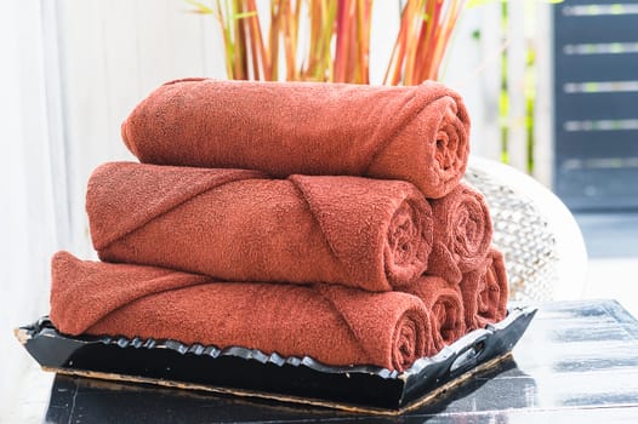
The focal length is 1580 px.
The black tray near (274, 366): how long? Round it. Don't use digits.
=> Forty-seven centimetres
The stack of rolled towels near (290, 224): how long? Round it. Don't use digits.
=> Forty-three centimetres
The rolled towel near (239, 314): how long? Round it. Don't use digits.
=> Thirty-six centimetres
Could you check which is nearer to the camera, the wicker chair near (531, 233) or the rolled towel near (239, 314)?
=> The rolled towel
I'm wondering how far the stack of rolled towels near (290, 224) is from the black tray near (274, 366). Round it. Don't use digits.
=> Fourteen centimetres
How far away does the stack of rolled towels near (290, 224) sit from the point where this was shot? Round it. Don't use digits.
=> One hundred fifty-one centimetres
